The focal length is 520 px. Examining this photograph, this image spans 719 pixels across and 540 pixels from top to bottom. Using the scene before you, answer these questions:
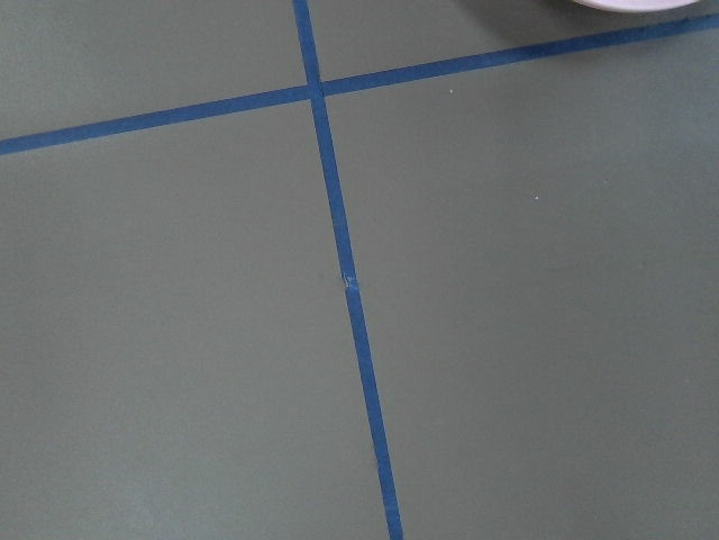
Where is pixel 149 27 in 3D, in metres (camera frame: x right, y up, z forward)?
(-0.145, 0.169, 0.359)

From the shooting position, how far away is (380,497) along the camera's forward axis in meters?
0.381

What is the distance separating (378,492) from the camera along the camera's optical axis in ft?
1.248

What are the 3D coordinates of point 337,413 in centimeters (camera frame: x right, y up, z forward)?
(-1.6, -10.1, 37.7)

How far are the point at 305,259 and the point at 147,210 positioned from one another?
11.5 cm

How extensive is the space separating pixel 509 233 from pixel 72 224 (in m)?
0.308

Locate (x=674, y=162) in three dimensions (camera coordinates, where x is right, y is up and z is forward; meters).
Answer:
(0.223, 0.078, 0.369)

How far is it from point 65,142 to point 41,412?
192 millimetres

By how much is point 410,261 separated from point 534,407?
0.139 meters

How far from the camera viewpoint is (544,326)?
1.231 feet

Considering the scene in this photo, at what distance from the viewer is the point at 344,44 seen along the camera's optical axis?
14.22 inches

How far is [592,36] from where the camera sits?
0.363 meters

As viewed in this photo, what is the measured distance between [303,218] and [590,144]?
8.20 inches

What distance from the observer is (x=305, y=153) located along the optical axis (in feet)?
1.199

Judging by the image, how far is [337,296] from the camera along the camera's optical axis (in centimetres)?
37.2

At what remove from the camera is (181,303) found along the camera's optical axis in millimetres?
370

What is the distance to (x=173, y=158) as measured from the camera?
36.4 cm

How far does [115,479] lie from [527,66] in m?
0.415
